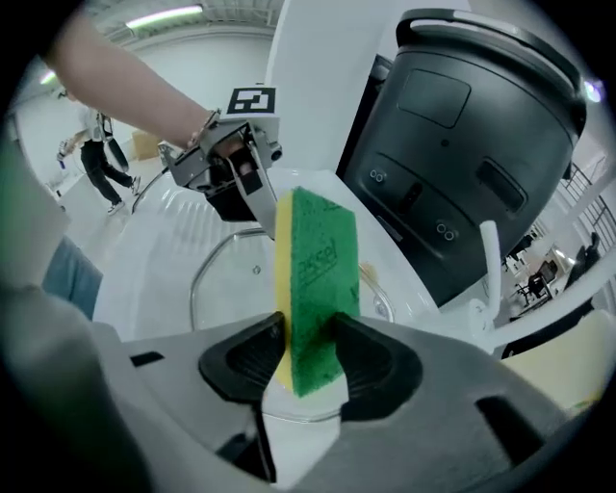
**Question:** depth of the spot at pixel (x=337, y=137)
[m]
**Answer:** 0.359 metres

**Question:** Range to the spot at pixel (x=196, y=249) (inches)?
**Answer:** 8.7 inches

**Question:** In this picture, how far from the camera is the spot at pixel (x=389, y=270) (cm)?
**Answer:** 22.4 centimetres

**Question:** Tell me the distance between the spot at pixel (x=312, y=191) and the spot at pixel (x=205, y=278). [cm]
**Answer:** 30.2 centimetres

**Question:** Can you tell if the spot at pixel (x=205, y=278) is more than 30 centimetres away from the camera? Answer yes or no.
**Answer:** No

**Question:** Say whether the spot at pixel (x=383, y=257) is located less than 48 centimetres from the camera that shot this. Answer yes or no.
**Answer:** Yes

